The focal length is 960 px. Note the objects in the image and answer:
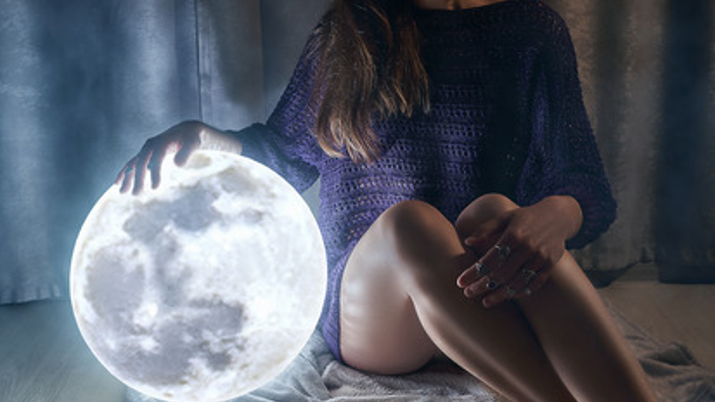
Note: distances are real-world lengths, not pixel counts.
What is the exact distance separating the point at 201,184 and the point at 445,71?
1.84 ft

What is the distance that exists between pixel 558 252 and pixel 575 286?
0.20ft

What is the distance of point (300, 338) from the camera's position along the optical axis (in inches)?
62.5

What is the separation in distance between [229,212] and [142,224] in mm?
133

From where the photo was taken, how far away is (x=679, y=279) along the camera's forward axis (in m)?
2.58

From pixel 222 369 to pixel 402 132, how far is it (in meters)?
0.59

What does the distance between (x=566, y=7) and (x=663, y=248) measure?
2.30 feet

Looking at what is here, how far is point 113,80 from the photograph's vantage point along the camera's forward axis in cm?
232

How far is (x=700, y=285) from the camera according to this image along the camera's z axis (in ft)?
8.36

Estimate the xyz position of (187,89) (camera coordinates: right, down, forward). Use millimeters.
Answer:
(-416, -274, 2367)

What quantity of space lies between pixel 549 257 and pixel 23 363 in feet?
4.11

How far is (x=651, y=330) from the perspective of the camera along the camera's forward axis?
7.39ft

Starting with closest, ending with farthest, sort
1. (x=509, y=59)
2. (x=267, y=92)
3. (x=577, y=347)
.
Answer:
(x=577, y=347)
(x=509, y=59)
(x=267, y=92)

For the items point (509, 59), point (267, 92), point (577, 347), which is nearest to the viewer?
point (577, 347)

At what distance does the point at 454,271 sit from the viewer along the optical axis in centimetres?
150

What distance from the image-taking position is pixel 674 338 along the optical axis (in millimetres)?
2205

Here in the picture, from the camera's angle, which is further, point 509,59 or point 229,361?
point 509,59

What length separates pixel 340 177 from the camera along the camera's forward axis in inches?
75.1

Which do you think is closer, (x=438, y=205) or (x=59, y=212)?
(x=438, y=205)

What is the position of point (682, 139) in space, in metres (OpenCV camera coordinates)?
(0.85, -0.16, 2.50)

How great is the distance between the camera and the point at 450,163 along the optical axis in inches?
72.5

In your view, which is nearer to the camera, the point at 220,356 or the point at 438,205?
the point at 220,356

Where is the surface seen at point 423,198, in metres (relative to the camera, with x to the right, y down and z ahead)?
(0.13, -0.01, 1.85)
